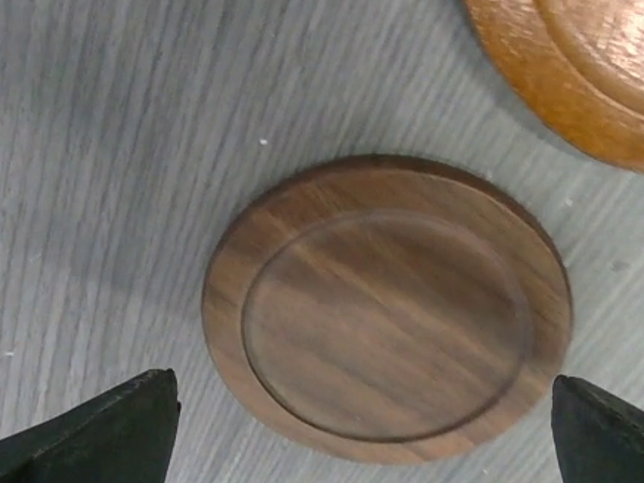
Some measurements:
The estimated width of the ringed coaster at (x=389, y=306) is 9 cm.
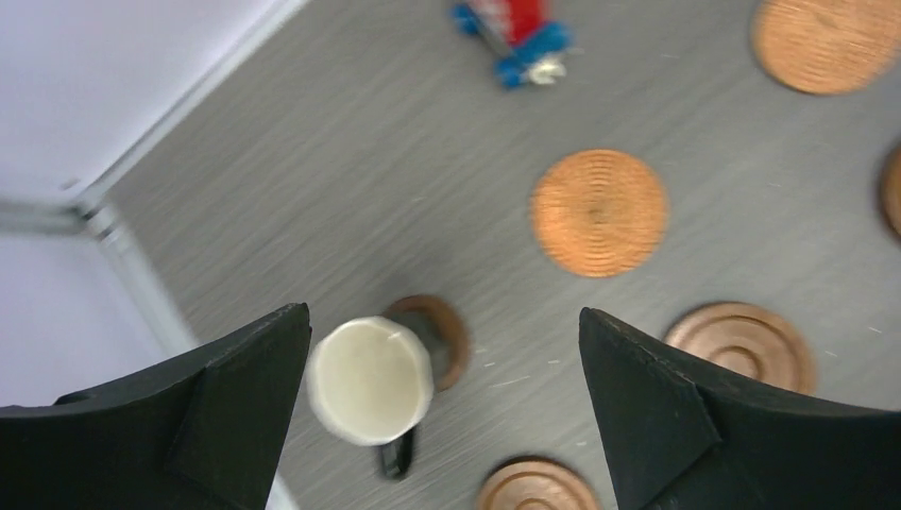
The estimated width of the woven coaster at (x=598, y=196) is 11 cm.
